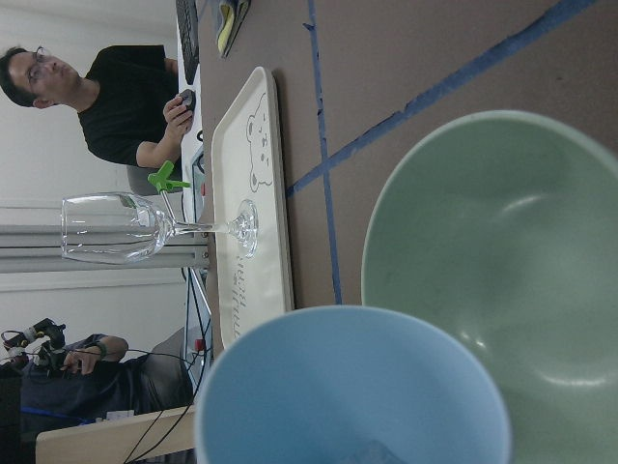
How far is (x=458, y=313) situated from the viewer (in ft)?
0.735

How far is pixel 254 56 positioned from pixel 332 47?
0.193m

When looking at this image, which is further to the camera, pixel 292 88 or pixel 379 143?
pixel 292 88

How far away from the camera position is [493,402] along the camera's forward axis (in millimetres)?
142

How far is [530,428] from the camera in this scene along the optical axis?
0.598ft

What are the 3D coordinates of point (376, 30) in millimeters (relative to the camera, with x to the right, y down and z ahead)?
(46, -141, 310)

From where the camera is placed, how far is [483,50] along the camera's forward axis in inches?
8.96

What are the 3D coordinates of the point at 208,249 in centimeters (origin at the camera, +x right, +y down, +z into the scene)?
(-15.8, 2.4, 70.0)

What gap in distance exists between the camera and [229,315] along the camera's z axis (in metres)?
0.604

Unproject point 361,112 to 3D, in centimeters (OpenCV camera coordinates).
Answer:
(3.8, -8.9, 32.7)

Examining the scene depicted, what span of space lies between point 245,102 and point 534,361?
44.9 cm

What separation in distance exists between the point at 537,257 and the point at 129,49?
1.906m

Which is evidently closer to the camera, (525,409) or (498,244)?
(525,409)

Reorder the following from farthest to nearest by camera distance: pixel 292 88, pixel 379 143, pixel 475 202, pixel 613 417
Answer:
pixel 292 88, pixel 379 143, pixel 475 202, pixel 613 417

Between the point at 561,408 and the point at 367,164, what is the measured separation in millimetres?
194

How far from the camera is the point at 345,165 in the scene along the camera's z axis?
1.136ft

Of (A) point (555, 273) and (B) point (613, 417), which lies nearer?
(B) point (613, 417)

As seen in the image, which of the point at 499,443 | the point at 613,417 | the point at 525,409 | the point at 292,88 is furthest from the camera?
the point at 292,88

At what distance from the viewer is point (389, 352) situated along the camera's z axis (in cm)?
18.1

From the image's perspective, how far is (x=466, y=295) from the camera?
0.735ft

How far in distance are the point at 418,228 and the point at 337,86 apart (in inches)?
7.20

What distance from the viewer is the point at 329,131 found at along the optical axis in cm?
36.8

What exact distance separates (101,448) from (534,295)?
1.222 metres
